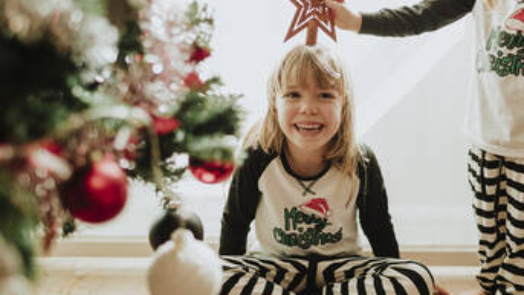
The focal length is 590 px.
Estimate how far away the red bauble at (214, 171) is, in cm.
76.4
